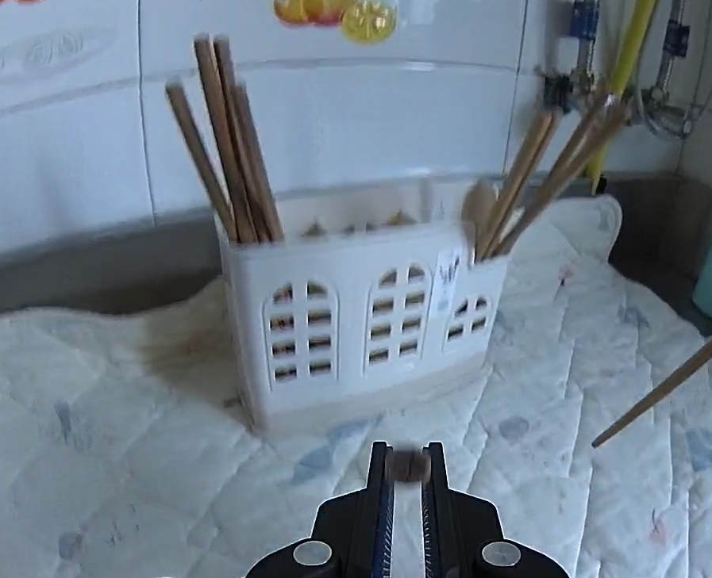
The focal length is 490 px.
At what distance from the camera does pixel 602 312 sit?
1.503 feet

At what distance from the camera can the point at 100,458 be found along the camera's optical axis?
0.959ft

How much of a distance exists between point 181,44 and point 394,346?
26.6 centimetres

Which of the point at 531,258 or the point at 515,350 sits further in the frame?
the point at 531,258

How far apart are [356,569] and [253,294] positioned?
7.95 inches

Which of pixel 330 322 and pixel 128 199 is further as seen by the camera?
pixel 128 199

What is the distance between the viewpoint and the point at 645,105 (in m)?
0.459

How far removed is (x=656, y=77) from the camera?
45.2 cm

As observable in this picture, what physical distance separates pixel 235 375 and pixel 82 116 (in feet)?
0.762

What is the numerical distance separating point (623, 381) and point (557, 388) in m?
0.067

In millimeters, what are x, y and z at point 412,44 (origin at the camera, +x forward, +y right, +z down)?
(373, 42, -206)

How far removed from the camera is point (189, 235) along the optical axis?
0.360 meters

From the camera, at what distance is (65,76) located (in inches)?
11.12

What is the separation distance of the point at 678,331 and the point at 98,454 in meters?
0.539

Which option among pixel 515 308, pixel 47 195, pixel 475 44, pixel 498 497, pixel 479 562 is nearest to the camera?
pixel 479 562

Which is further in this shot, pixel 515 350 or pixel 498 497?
pixel 515 350

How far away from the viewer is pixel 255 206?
0.767ft

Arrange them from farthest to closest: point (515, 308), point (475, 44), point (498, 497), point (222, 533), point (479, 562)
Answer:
point (515, 308)
point (475, 44)
point (498, 497)
point (222, 533)
point (479, 562)

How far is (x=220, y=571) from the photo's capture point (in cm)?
23.0

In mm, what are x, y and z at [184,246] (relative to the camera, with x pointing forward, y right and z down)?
(361, -132, -34)

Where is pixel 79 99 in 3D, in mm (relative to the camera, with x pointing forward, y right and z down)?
(296, -202, -140)

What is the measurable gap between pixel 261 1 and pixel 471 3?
0.182 metres

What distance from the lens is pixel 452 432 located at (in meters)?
0.324
